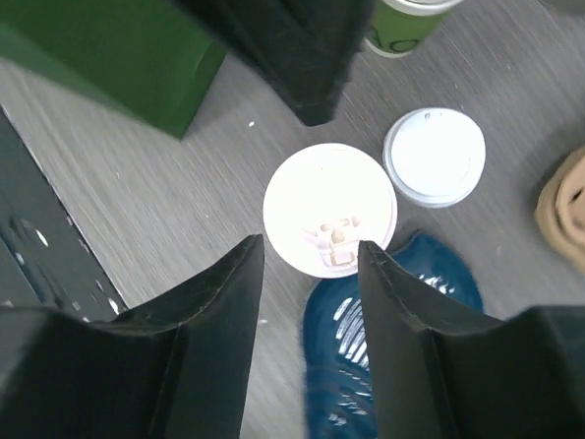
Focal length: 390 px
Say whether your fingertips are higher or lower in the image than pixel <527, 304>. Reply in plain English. In the image, the fingertips appear higher than pixel <527, 304>.
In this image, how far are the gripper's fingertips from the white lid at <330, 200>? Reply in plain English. The white lid at <330, 200> is 10.5 cm away.
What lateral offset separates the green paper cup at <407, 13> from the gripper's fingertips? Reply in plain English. Should be 6.9 cm right.
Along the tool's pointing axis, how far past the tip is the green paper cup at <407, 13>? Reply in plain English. 20.6 cm.
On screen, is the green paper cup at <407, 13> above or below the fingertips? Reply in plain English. The green paper cup at <407, 13> appears above the fingertips in the photo.
